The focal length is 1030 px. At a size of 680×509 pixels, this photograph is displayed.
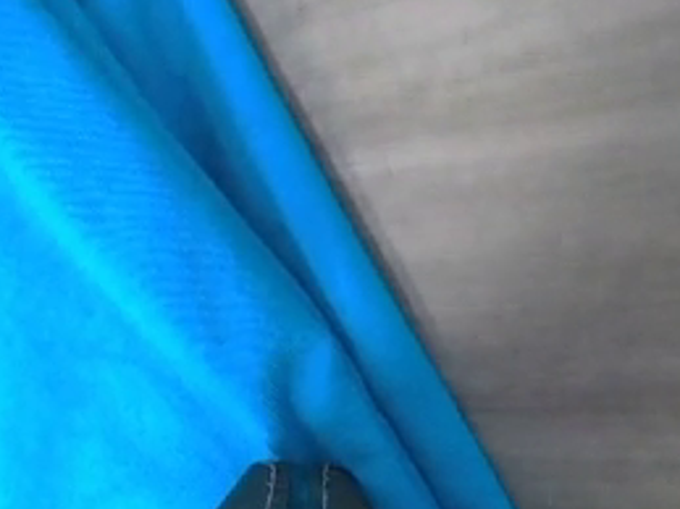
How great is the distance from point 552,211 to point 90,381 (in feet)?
0.275

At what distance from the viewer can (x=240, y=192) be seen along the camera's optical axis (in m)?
0.151

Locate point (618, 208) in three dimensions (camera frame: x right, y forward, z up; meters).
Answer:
(0.033, 0.123, 0.005)

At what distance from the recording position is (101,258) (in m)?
0.154

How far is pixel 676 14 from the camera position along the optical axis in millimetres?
116

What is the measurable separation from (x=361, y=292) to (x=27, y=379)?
6.7 centimetres

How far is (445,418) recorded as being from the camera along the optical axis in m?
0.140

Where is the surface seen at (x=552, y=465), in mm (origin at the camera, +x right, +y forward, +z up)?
(28, 134, -28)

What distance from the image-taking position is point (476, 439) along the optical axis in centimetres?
14.0

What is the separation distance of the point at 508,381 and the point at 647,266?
0.025 m

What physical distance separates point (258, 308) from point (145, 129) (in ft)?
0.101

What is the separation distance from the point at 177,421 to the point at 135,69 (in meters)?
0.055

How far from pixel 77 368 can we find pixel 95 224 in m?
0.030

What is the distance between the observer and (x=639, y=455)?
0.415ft

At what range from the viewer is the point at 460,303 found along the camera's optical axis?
13.7cm

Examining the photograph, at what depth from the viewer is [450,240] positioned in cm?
13.6

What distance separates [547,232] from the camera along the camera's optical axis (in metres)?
0.129

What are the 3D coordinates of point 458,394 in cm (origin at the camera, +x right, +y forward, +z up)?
(1.6, 14.0, -1.9)
